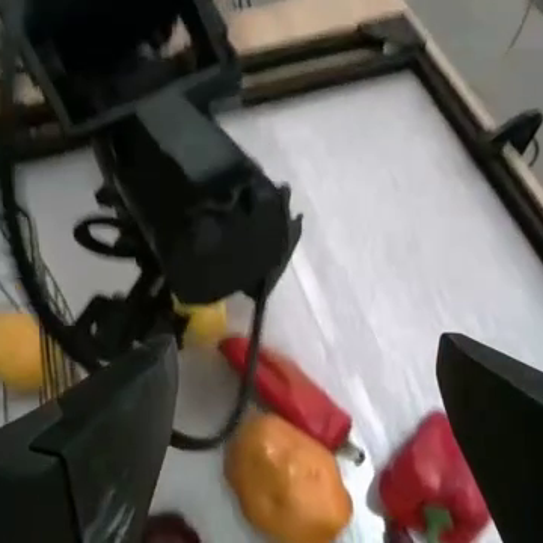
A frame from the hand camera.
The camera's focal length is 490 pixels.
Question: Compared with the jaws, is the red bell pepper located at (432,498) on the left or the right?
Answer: right

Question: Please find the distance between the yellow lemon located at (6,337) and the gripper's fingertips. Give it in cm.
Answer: 33.6

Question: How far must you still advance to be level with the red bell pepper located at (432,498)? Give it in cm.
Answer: 13.2

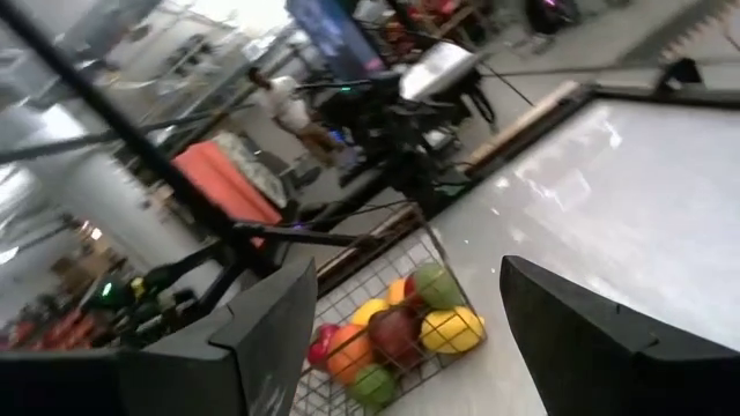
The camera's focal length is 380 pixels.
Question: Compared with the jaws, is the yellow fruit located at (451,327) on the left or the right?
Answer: right

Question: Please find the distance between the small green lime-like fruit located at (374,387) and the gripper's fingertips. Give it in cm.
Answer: 36.7

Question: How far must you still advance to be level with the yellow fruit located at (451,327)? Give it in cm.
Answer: 24.7

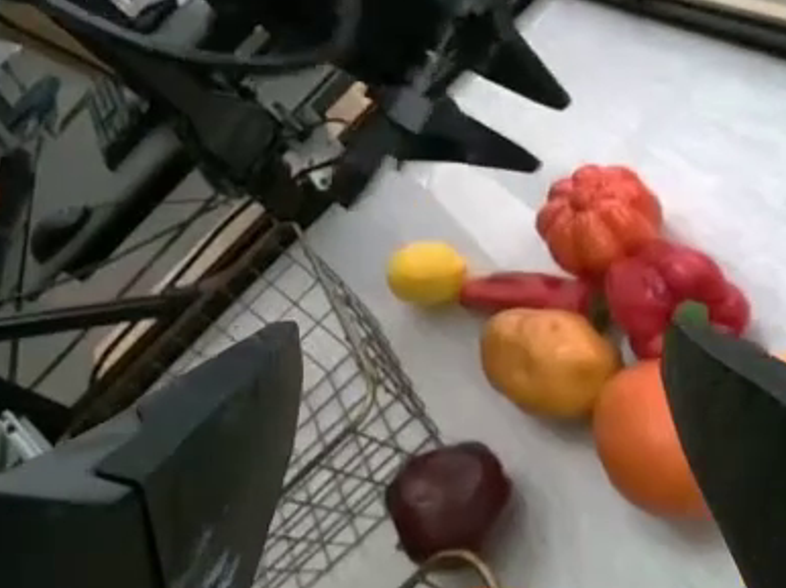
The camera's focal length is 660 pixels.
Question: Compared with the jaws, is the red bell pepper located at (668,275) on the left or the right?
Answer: right

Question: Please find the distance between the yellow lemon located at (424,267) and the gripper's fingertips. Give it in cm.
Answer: 41.7

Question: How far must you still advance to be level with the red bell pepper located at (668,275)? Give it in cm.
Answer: 24.1

